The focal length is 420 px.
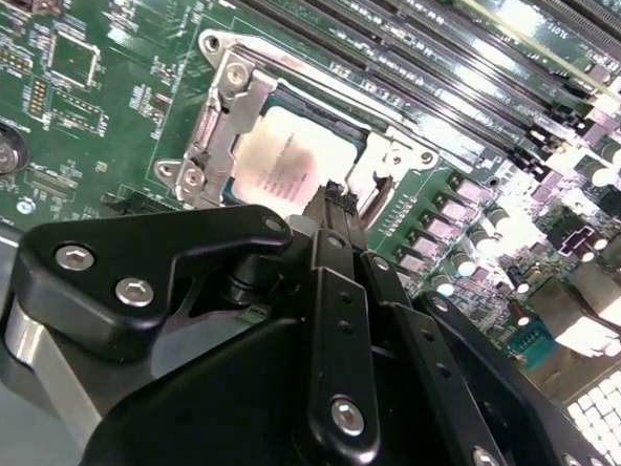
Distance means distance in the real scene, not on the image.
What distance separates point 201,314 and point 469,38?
0.129 m

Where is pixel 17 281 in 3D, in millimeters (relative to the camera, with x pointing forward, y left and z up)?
(69, 50, -8)

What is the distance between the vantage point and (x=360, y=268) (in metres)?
0.123

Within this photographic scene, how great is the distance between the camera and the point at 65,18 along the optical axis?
14.6 centimetres

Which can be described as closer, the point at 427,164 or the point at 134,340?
the point at 134,340

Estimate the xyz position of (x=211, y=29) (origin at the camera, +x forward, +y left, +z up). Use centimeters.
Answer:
(14.7, 3.5, 7.2)

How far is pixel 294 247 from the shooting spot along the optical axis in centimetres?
11.8

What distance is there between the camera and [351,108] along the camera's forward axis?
15.9 centimetres

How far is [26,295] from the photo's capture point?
6.8cm

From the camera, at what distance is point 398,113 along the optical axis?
0.161 m

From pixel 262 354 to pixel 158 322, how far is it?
20 millimetres

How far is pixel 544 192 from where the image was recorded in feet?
0.587

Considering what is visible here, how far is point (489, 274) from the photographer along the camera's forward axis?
0.203 meters

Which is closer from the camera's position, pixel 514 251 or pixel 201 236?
pixel 201 236

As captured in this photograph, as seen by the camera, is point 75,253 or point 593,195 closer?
point 75,253

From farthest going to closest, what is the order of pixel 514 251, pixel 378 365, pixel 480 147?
pixel 514 251, pixel 480 147, pixel 378 365

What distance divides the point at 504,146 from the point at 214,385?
0.149m

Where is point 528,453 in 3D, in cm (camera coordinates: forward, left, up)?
(8.3, -4.4, -4.4)

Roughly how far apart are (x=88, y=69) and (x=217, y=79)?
0.051 meters

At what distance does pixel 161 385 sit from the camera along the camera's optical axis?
0.208ft

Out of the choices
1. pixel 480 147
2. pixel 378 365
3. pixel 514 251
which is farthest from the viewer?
pixel 514 251

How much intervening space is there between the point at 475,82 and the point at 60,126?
0.164 m

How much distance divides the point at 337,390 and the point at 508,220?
0.140 metres
